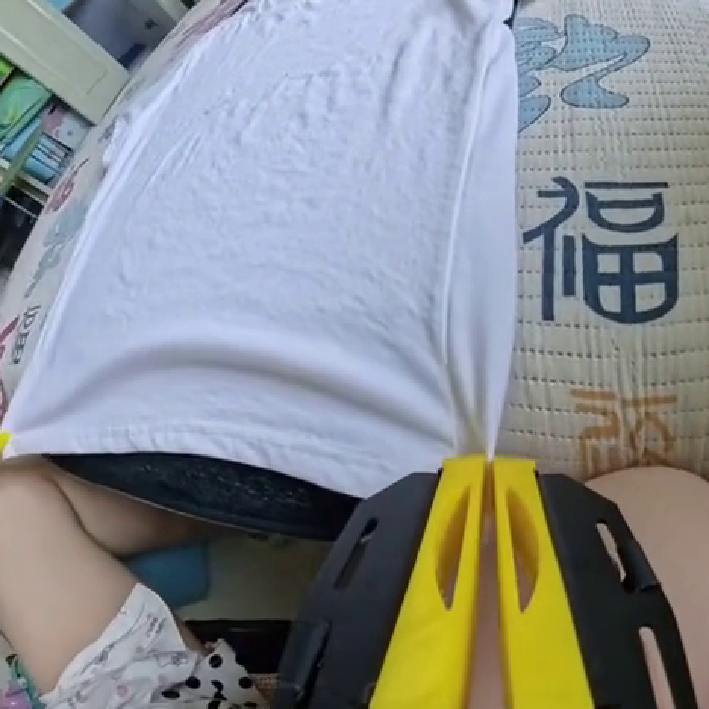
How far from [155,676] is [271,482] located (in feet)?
1.486

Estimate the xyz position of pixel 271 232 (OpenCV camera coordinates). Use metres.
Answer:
(-0.082, -0.118, 0.423)

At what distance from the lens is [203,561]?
3.847 feet

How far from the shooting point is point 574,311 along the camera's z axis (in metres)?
0.284

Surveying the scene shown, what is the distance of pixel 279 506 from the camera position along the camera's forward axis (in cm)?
37.0

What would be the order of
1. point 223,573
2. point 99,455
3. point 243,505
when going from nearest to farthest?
point 243,505 → point 99,455 → point 223,573

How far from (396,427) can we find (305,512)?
0.120 m

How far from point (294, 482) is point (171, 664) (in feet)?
1.540

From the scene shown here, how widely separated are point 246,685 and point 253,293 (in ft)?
1.971

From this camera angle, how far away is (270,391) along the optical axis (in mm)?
369

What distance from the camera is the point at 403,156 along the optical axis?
38.0cm

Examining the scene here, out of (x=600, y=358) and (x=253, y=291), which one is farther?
(x=253, y=291)

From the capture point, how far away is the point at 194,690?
52.0 centimetres

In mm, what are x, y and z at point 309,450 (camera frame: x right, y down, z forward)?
(-37, 75, 341)

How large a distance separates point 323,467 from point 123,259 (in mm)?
457

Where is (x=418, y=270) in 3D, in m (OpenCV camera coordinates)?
(0.046, -0.064, 0.327)

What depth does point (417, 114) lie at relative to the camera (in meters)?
0.397

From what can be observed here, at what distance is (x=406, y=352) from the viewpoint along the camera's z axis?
0.318 meters

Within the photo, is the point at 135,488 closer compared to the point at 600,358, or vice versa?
the point at 600,358

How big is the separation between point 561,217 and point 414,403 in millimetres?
187

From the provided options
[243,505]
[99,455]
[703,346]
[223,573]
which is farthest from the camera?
[223,573]

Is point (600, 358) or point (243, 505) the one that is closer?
point (600, 358)

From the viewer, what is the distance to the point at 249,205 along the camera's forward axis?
0.461 metres
